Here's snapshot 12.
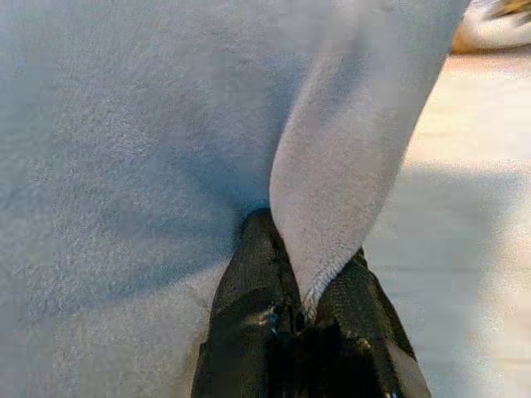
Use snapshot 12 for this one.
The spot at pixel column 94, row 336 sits 6.9 centimetres from the camera.
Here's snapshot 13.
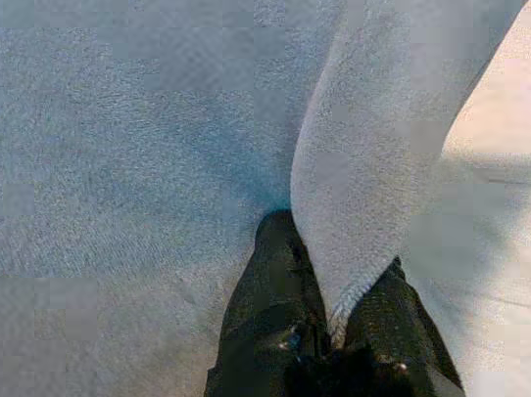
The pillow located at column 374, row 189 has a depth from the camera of 7.1 centimetres.
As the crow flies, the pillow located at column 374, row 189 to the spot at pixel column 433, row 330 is 2.6 centimetres.
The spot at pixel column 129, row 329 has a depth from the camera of 7.9 centimetres.
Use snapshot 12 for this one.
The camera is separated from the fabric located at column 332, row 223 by 6.9 centimetres.
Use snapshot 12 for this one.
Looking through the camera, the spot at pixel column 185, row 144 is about 8.3 centimetres away.
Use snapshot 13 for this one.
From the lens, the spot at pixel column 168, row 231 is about 9.1 centimetres away.
